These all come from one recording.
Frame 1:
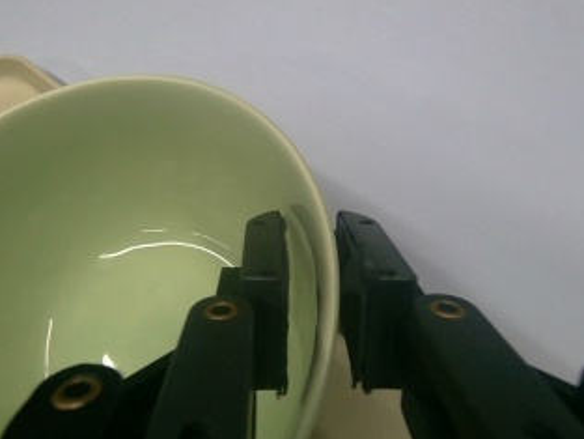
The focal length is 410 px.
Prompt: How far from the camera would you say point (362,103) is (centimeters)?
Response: The picture puts point (362,103) at a depth of 18.0 centimetres.

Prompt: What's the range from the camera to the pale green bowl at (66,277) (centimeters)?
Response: The camera's distance to the pale green bowl at (66,277) comes out to 16.0 centimetres.

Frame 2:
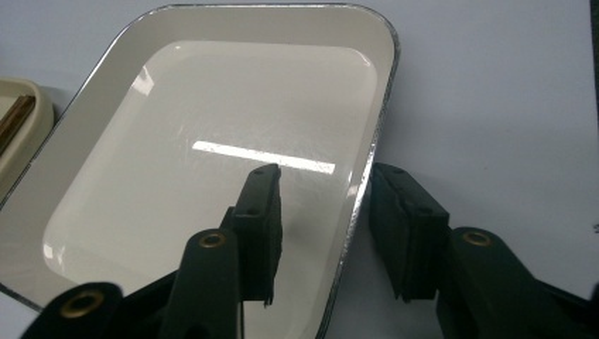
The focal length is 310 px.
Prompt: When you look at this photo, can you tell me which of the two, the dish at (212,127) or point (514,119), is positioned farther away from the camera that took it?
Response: In this photo, of the dish at (212,127) and point (514,119), the more distant one is the dish at (212,127).

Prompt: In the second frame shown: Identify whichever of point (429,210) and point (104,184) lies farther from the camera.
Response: Comparing point (104,184) and point (429,210), the more distant object is point (104,184).

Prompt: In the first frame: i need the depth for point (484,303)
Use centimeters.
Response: The range from the camera to point (484,303) is 13.3 centimetres.

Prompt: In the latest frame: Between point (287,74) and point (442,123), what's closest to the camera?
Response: Depth-wise, of point (287,74) and point (442,123), the nearer is point (442,123).

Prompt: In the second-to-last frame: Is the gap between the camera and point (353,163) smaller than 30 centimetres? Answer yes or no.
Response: Yes.

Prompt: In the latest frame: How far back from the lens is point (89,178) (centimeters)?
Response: The distance from the camera to point (89,178) is 15.4 centimetres.

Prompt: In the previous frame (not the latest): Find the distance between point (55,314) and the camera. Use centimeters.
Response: Judging by eye, point (55,314) is 15.7 centimetres from the camera.

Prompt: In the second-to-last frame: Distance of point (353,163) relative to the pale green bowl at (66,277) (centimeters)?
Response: The pale green bowl at (66,277) and point (353,163) are 12.6 centimetres apart.

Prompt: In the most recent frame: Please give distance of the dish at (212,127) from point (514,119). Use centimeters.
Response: The real-world distance between the dish at (212,127) and point (514,119) is approximately 12.7 centimetres.

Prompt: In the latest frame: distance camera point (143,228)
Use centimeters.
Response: Point (143,228) sits 13.5 centimetres from the camera.

